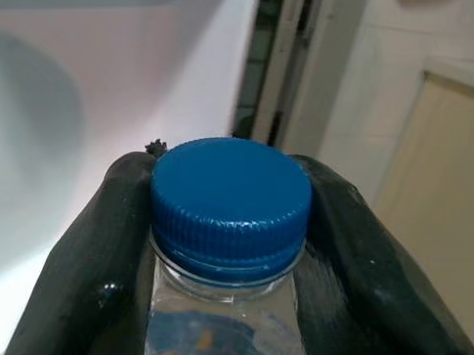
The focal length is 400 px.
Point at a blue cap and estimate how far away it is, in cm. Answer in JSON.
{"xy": [231, 198], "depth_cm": 6.9}
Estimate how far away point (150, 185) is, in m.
0.075
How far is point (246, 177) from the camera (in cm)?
7.5
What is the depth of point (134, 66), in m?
0.249
